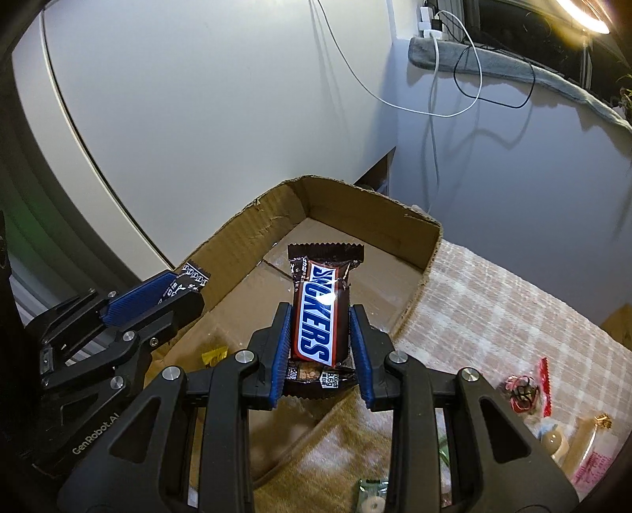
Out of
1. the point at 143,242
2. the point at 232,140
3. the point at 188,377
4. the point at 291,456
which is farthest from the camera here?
the point at 232,140

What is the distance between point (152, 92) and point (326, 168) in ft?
1.10

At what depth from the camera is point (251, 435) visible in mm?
144

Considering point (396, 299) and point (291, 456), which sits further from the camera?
point (396, 299)

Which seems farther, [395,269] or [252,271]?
[252,271]

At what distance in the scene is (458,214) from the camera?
637mm

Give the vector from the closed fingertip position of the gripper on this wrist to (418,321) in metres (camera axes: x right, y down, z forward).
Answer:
(0.086, 0.026, 0.063)

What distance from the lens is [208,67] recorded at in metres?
0.20

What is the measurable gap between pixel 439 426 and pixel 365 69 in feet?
1.85

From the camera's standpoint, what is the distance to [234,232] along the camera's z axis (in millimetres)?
229

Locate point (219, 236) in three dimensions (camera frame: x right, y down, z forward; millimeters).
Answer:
(-93, -12, 218)

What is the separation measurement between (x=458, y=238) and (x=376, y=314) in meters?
0.64

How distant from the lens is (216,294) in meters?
0.23

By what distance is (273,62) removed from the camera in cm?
25.2

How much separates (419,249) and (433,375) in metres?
0.15

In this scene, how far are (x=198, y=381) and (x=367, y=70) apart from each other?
1.792 ft

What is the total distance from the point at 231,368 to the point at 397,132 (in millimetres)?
693

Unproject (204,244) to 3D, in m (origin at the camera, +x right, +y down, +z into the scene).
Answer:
(-0.105, -0.005, 0.210)

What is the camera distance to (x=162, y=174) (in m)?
0.22

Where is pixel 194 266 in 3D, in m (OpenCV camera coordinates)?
(-0.076, 0.011, 0.137)

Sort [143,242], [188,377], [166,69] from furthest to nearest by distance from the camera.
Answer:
[143,242] > [166,69] > [188,377]

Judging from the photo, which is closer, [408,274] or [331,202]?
[408,274]

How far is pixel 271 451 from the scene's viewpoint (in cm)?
13.6

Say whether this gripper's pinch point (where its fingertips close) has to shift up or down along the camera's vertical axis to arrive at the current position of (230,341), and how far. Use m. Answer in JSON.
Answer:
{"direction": "down", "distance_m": 0.049}

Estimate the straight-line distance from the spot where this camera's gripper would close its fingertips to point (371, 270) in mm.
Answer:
115

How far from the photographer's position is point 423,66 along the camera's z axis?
40.5 centimetres

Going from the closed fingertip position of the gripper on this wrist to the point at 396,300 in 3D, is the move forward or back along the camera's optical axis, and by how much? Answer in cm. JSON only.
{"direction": "forward", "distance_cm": 7.5}
